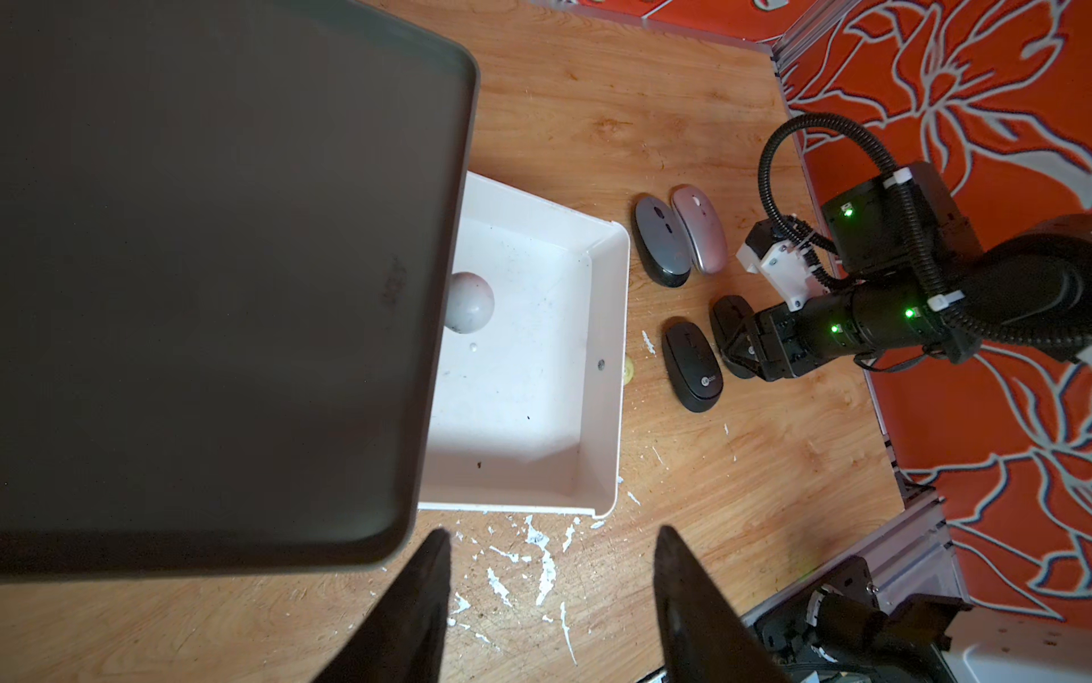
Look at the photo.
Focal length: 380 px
Can I get the width of the black mouse at (691,366) (centimetres)? Tell me briefly. Answer: Something like 6.0 cm.
Find the depth of the table at (590,89). I need it in centimetres. Tell me briefly. Answer: 48.5 cm.
Which is farther out, the grey cabinet at (206,266) or the silver mouse at (698,237)? Tell me briefly. Answer: Probably the silver mouse.
